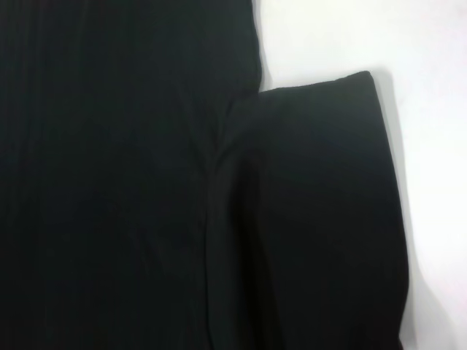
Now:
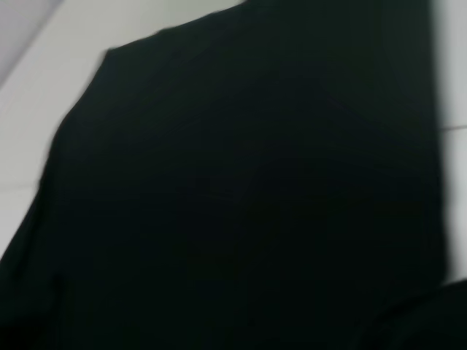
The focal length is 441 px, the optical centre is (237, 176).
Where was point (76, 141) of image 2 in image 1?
out of view
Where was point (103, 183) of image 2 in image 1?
out of view
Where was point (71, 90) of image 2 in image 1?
out of view
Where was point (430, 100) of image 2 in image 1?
out of view
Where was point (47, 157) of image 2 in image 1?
out of view
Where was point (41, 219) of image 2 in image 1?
out of view
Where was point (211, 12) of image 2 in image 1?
out of view
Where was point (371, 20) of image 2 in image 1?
out of view
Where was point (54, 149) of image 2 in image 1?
out of view
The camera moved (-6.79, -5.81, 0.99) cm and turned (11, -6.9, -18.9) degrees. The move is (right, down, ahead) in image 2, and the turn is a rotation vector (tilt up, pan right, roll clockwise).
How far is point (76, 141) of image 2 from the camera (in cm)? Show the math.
Match in image 1: out of view, so can't triangulate
Depth by eye: about 61.6 cm
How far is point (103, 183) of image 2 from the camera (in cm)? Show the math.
Match in image 1: out of view, so can't triangulate
Depth by eye: about 52.6 cm
